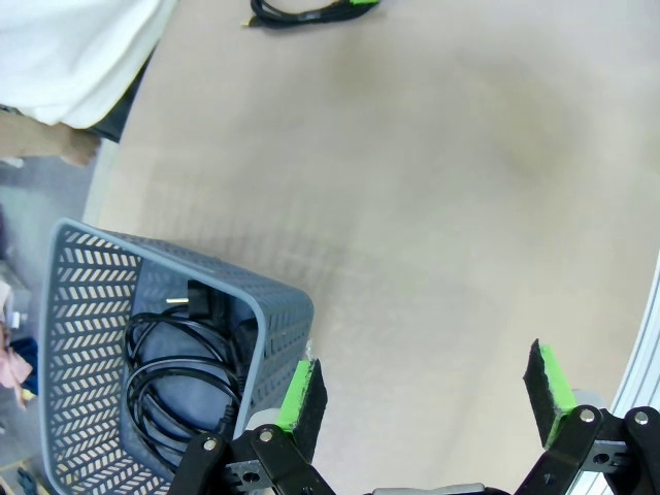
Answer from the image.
The distance between the lens and pixel x=382, y=323 is 31.6 centimeters.
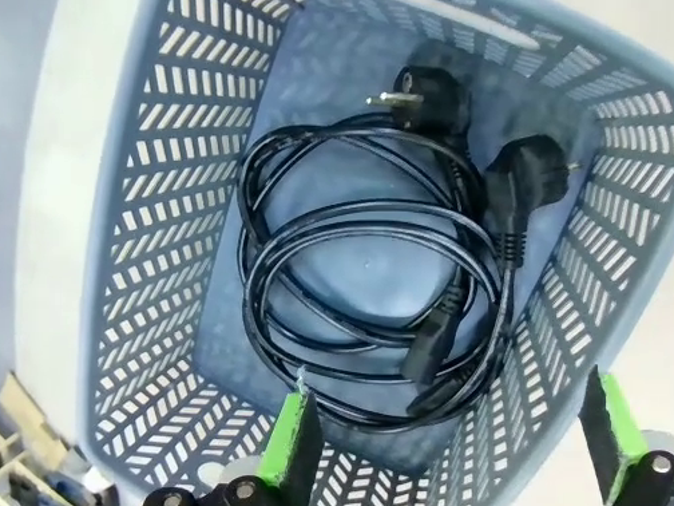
The distance between the lens and pixel x=522, y=442 is 20.1 centimeters.
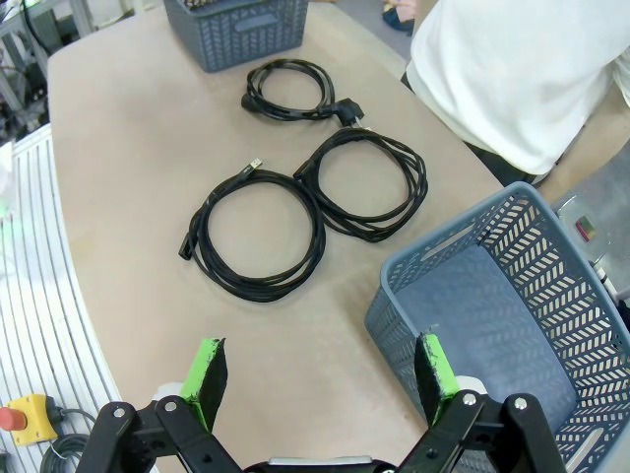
The distance between the lens and pixel x=314, y=405 is 35.2 centimeters.
